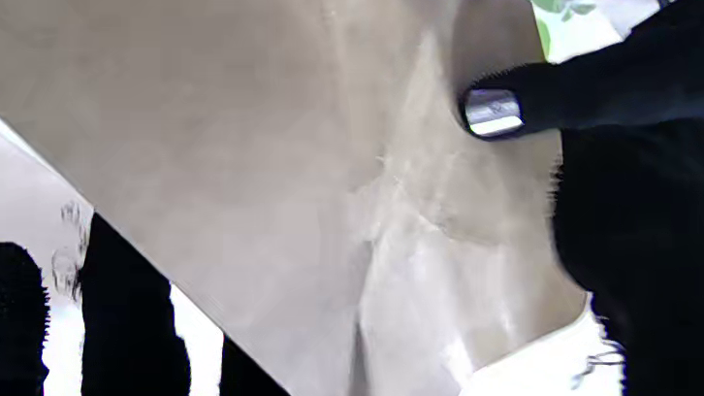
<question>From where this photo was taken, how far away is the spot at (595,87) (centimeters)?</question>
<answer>Around 17.7 cm</answer>
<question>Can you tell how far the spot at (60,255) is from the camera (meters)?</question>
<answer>Around 0.422 m</answer>
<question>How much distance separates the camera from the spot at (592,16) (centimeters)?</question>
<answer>Around 101.6 cm</answer>
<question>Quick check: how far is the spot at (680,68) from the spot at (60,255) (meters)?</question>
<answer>Around 0.434 m</answer>
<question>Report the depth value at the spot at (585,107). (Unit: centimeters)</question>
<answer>Around 17.7 cm</answer>
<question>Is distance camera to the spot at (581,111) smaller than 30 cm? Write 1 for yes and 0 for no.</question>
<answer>1</answer>
